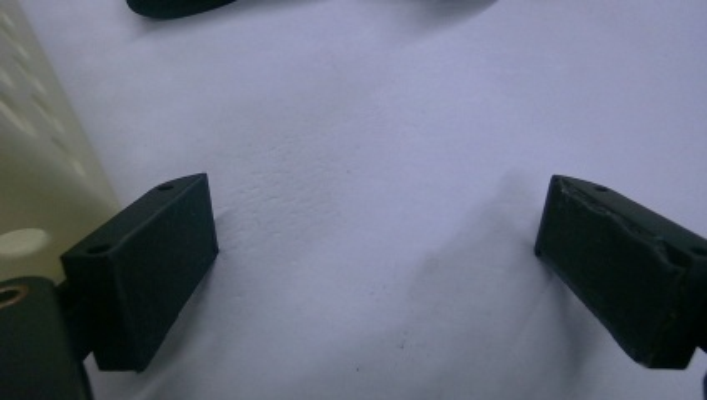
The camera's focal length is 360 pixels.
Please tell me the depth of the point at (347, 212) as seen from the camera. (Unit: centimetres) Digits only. 10.3
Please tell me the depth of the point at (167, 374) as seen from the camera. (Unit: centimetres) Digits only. 8.4
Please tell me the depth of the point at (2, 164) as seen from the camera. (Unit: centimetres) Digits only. 6.5
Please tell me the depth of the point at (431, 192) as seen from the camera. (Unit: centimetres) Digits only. 10.6
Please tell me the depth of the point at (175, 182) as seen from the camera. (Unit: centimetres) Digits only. 8.2
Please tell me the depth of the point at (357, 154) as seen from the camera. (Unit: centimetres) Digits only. 11.1
